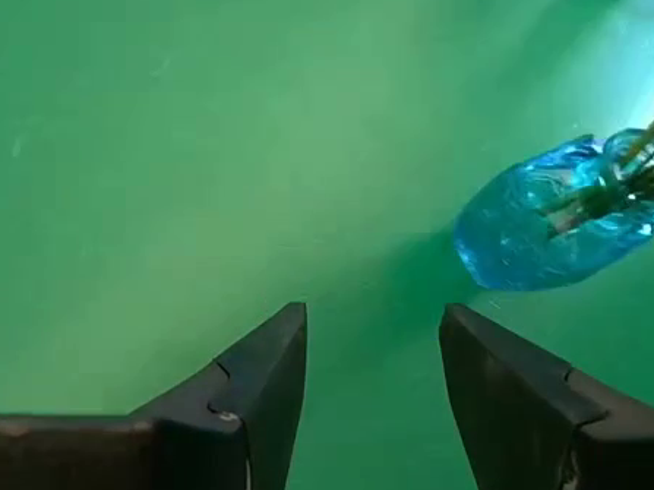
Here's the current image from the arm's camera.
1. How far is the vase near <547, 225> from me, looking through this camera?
24.2 cm
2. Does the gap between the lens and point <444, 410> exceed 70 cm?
No
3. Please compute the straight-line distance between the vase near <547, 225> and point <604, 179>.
3.4 cm
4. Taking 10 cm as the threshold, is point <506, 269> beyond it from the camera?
Yes
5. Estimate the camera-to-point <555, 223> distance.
24.0 cm
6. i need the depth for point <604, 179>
22.5 cm
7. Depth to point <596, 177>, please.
22.9 cm
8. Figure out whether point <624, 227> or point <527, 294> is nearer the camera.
Point <624, 227>
